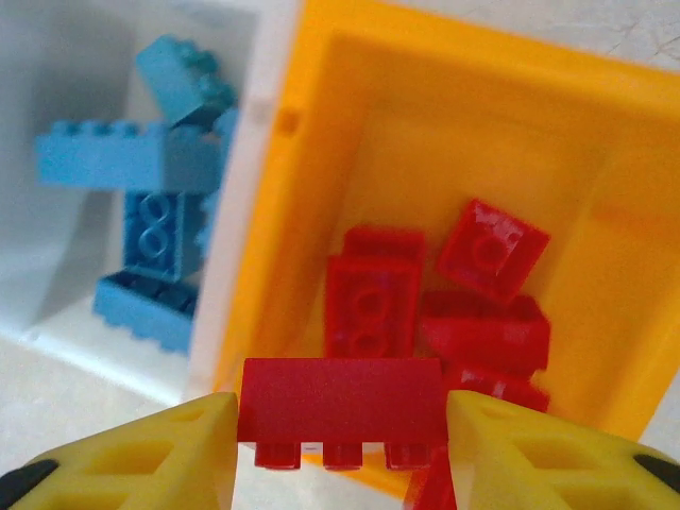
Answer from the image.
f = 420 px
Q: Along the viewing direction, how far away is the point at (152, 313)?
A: ~7.5 in
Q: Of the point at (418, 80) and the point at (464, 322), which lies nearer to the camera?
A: the point at (418, 80)
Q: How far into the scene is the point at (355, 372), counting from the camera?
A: ~3.6 in
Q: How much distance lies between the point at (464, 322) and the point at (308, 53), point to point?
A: ~4.3 in
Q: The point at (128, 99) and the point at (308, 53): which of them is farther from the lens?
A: the point at (128, 99)
